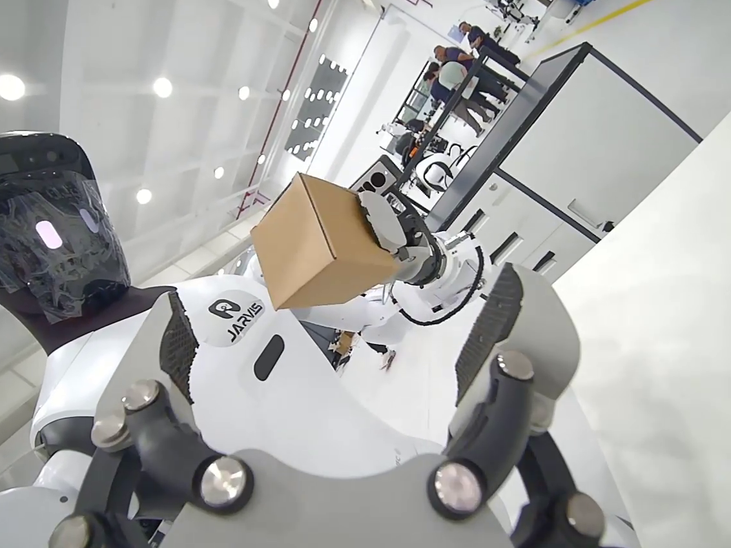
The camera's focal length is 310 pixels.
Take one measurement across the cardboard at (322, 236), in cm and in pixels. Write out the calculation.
Actual size ≈ 9.6 cm
Edge pixels: (261, 268), (364, 216)
Size in the image = √((364 − 261)² + (268 − 216)²) = 115 px
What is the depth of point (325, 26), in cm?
637.4
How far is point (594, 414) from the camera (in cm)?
45.8
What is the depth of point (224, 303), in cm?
37.4
